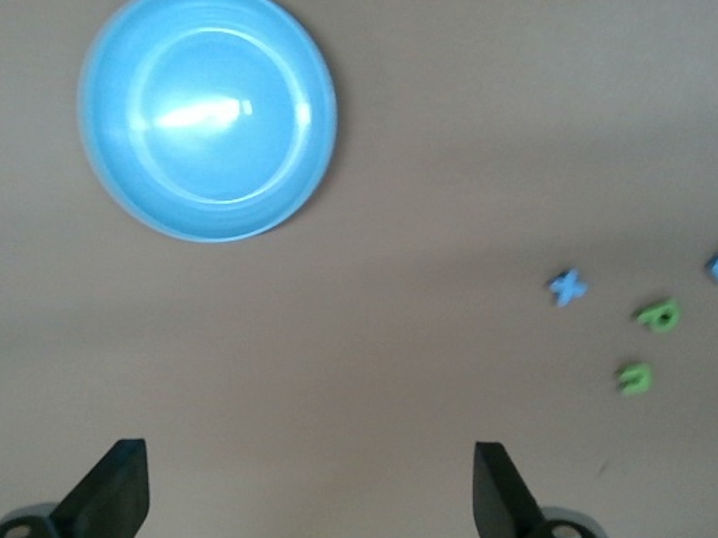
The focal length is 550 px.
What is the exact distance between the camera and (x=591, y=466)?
21.28 inches

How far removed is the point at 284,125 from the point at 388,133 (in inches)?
3.39

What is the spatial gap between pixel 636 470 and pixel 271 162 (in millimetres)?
453

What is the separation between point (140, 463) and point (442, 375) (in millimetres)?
396

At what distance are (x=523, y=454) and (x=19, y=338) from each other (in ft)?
1.606

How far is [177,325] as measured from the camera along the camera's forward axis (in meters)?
0.501

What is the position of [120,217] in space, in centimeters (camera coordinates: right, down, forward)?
(-20.8, -4.5, 47.5)

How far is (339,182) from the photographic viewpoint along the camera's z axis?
1.539 ft

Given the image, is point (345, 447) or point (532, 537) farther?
point (345, 447)

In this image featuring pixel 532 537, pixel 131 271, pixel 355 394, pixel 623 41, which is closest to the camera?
pixel 532 537

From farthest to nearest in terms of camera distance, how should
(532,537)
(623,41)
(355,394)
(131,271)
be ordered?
1. (355,394)
2. (131,271)
3. (623,41)
4. (532,537)

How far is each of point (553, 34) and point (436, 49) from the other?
0.307ft

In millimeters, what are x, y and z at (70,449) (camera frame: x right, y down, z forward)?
(-283, 177, 532)

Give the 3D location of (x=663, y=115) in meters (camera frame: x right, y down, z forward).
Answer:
(0.251, -0.127, 0.458)

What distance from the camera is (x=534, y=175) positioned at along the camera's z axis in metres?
0.470

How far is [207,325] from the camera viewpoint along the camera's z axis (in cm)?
50.1

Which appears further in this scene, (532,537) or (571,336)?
(571,336)

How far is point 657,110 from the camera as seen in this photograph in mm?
457

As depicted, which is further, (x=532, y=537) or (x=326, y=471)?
(x=326, y=471)

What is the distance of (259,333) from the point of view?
1.650ft

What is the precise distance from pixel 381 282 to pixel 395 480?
0.202 m

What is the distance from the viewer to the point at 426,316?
0.500 metres

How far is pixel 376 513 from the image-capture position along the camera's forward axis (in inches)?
21.72
